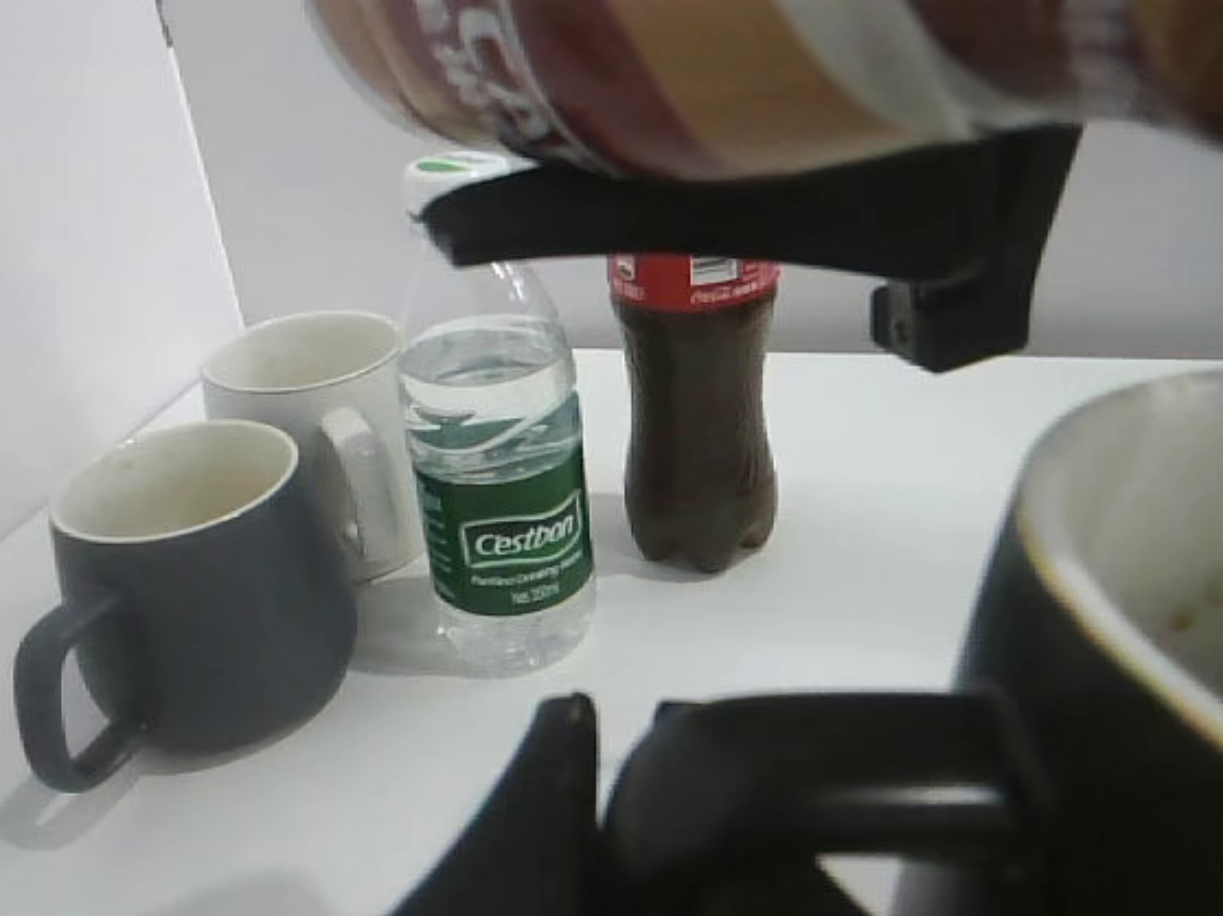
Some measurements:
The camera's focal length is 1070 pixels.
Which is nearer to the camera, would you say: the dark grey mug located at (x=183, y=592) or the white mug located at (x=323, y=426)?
dark grey mug
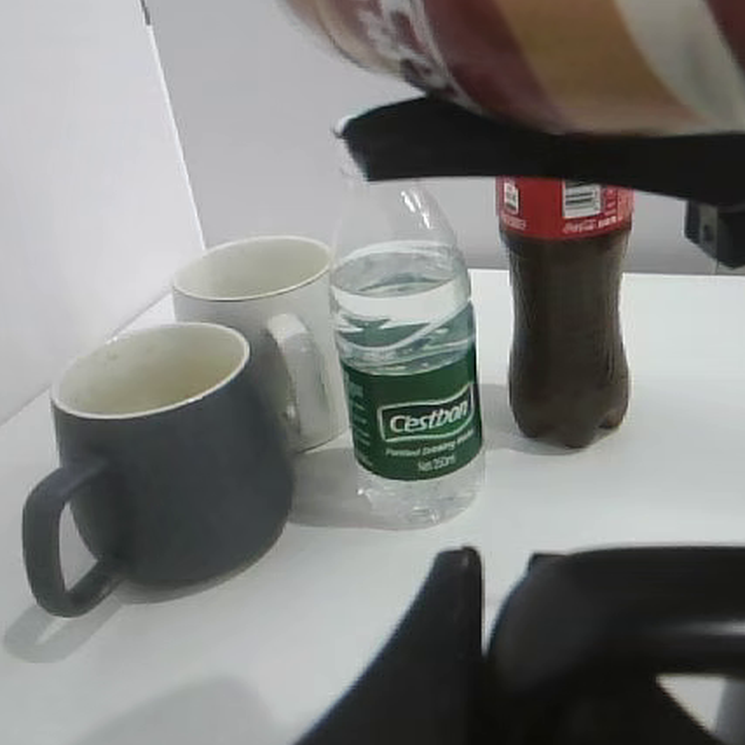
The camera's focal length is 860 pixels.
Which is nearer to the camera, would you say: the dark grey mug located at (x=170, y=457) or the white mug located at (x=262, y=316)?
dark grey mug
